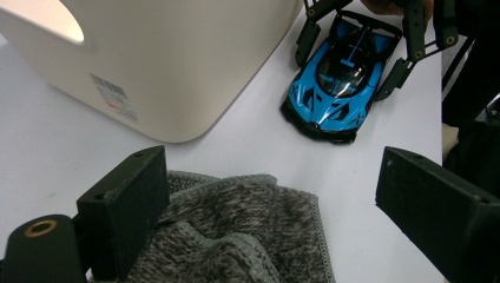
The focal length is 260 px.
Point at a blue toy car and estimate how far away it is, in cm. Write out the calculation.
Pixel: (331, 92)
Endpoints: (309, 61), (377, 93)
Span in the image = sqrt((377 - 309)**2 + (93 - 61)**2) = 75 px
Real span ~ 6.6 cm
Distance from the camera = focal length * real span / span in the image = 260 * 6.6 / 75 = 22.9 cm
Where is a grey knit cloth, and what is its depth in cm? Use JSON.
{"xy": [238, 234], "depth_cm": 13.0}
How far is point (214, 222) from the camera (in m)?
0.152
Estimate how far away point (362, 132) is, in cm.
22.2
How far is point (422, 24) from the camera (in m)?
0.200
